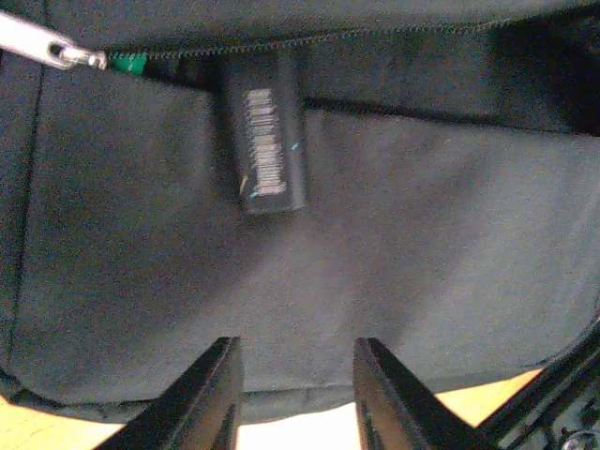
<question>How far back from the lens is the spot at (172, 238)? I need it in m.</question>
<answer>0.15 meters.</answer>
<question>Does the spot at (299, 242) sit beyond the 0.23 meters mark from the camera?</question>
<answer>No.</answer>
<question>What's the camera depth reading for the spot at (189, 390)? I need it in m.</question>
<answer>0.07 meters.</answer>
<question>What is the distance between the camera and the spot at (221, 285)? I need it in m.</question>
<answer>0.16 meters.</answer>
<question>Assess if the spot at (14, 268) is at a larger distance from the camera than the spot at (158, 413).</question>
<answer>Yes.</answer>
